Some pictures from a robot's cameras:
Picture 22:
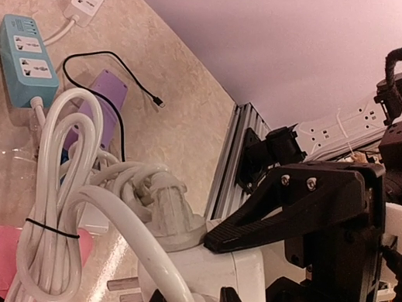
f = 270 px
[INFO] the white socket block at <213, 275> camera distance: 11.1 cm.
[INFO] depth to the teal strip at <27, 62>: 24.0 cm.
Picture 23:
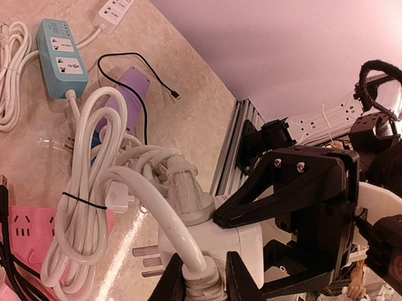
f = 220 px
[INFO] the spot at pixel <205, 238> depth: 10.9 cm.
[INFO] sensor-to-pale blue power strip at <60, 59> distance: 23.0 cm.
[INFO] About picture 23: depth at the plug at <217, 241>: 10.8 cm.
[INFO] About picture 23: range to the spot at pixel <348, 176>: 12.8 cm.
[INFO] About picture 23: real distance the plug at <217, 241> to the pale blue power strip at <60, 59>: 27.9 cm.
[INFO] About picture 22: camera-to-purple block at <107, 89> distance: 39.1 cm.
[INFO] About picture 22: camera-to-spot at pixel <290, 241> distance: 17.4 cm.
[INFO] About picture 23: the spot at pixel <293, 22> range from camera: 52.9 cm.
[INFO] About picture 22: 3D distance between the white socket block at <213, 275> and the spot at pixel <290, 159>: 50.2 cm.
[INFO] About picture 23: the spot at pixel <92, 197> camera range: 14.6 cm.
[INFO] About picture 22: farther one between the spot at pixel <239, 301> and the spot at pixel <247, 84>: The spot at pixel <247, 84>.
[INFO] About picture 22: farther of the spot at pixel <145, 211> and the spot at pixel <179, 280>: The spot at pixel <145, 211>.
